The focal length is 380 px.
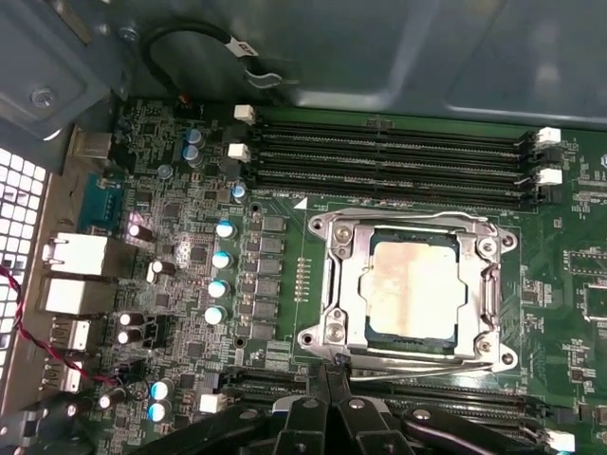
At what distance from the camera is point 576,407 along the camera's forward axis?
0.563 ft

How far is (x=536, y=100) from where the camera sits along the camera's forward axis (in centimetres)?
17.8

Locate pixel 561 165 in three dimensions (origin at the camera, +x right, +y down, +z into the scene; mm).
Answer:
(134, -35, 193)

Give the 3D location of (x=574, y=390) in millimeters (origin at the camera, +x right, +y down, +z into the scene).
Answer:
(127, 73, 173)

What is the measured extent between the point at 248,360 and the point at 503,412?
120 millimetres

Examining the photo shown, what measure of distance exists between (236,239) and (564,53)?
0.16 metres

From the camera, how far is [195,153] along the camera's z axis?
19.1 centimetres

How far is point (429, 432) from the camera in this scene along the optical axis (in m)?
0.10

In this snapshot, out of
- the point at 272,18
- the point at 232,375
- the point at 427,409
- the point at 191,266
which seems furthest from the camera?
the point at 191,266

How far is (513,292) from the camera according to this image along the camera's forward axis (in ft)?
0.60

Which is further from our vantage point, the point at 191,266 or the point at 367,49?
the point at 191,266

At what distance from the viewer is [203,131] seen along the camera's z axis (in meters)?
0.20

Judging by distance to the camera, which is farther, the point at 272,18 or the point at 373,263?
the point at 373,263

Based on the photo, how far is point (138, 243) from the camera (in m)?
0.19

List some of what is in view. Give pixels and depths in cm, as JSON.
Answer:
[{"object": "cpu", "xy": [414, 289], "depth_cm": 17.5}]

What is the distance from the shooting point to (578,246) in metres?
0.18

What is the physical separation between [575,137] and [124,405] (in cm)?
26.5

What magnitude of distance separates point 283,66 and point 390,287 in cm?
11.5
